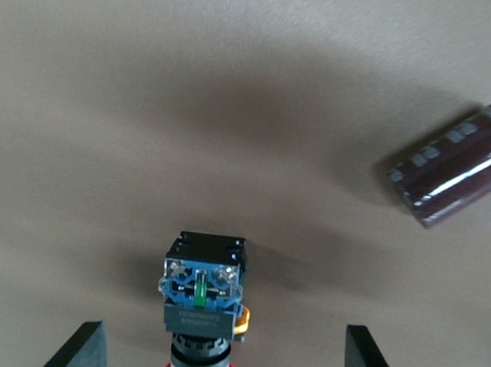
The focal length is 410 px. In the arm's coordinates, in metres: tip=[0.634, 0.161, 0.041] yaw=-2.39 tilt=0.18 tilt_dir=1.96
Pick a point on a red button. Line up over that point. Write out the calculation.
Red button: at (200, 325)
Where the gripper would land: (234, 308)
Error right in the picture ≈ -0.015 m
Error up in the picture ≈ -0.009 m
Picture right, in the arm's axes = (cos(yaw), sin(yaw)) = (cos(-2.39), sin(-2.39)) = (-0.731, -0.683)
Picture up, in the arm's axes = (-sin(yaw), cos(yaw)) = (0.683, -0.731)
Move = error right × picture right + error up × picture up = -0.015 × (-0.731, -0.683) + (-0.009) × (0.683, -0.731) = (0.005, 0.017) m
New position = tip + move = (0.634, 0.161) + (0.005, 0.017) = (0.639, 0.178) m
Distance to move = √(0.005² + 0.017²) = 0.018 m
Lined up before the move (within 0.02 m)? 0.018 < 0.02, so yes
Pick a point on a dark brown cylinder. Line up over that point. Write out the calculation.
Dark brown cylinder: at (465, 163)
Where the gripper would land: (234, 308)
Error right in the picture ≈ 0.091 m
Error up in the picture ≈ 0.065 m
Picture right, in the arm's axes = (cos(yaw), sin(yaw)) = (cos(-2.39), sin(-2.39)) = (-0.731, -0.683)
Picture up, in the arm's axes = (-sin(yaw), cos(yaw)) = (0.683, -0.731)
Move = error right × picture right + error up × picture up = 0.091 × (-0.731, -0.683) + 0.065 × (0.683, -0.731) = (-0.022, -0.110) m
New position = tip + move = (0.634, 0.161) + (-0.022, -0.110) = (0.612, 0.051) m
Distance to move = √((-0.022)² + (-0.110)²) = 0.112 m
Lined up before the move (within 0.02 m)? 0.112 ≥ 0.02, so no
